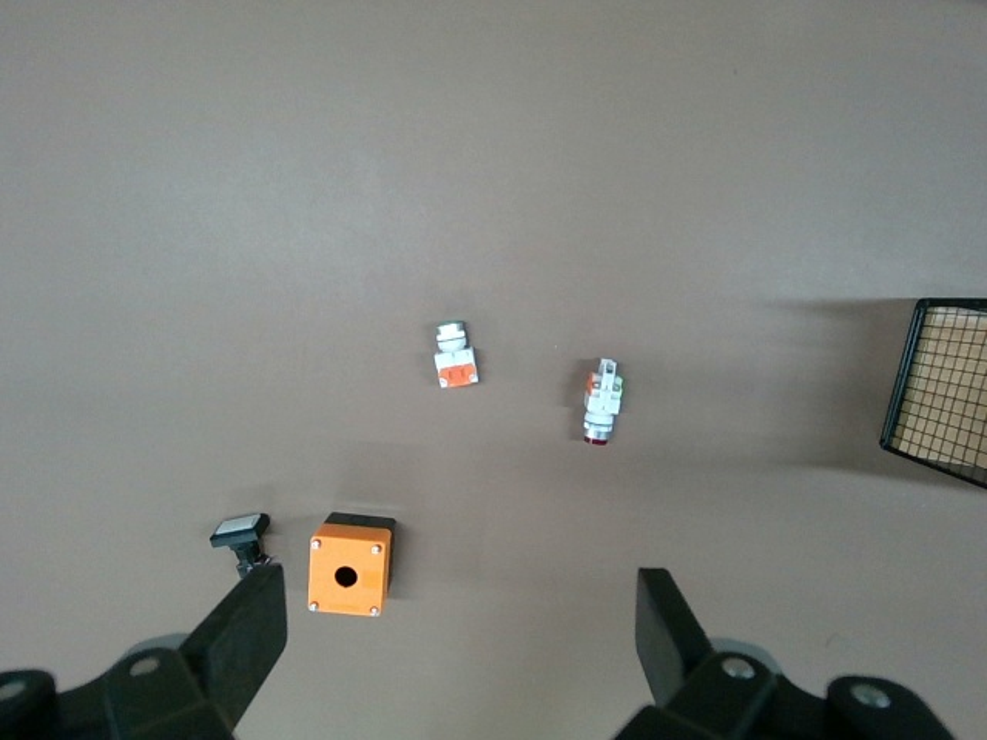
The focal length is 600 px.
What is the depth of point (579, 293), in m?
0.598
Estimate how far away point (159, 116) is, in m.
0.571
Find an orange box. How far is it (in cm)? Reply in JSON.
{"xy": [350, 548], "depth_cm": 57.2}
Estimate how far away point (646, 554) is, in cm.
63.7
